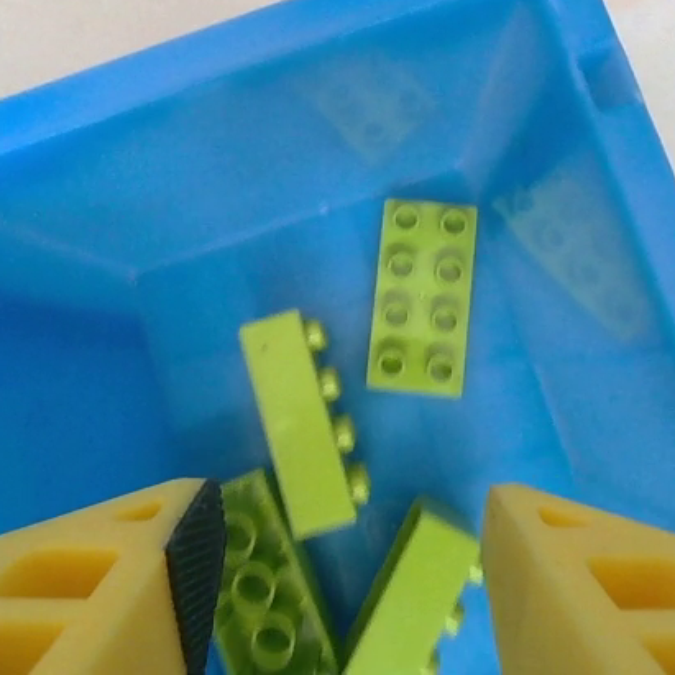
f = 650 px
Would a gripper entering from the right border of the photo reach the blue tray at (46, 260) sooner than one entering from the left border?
no
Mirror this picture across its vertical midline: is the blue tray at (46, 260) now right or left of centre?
right
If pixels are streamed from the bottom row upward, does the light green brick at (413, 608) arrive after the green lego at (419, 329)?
no
